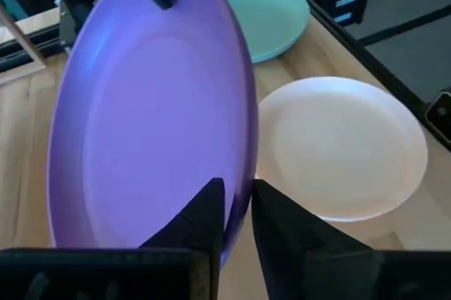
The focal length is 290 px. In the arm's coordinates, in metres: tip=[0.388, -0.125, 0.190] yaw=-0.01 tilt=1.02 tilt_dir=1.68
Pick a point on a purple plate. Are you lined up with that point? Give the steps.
Purple plate: pixel (154, 130)
Where the gripper would land if lowered straight down: (241, 192)
Gap right in the picture ≈ -0.050 m
Gap up in the picture ≈ 0.054 m
Picture right, in the arm's axes = (cos(yaw), sin(yaw)) = (cos(-0.01), sin(-0.01)) = (1.000, -0.010)
Picture up, in the arm's axes = (-sin(yaw), cos(yaw)) = (0.010, 1.000)
Move = gap right × picture right + gap up × picture up = -0.050 × (1.000, -0.010) + 0.054 × (0.010, 1.000) = (-0.049, 0.054) m
Goal = tip + move = (0.388, -0.125) + (-0.049, 0.054) = (0.339, -0.071) m
Distance to move = √((-0.049)² + 0.054²) = 0.073 m
Lined up (within 0.02 m)? 0.073 ≥ 0.02, so no
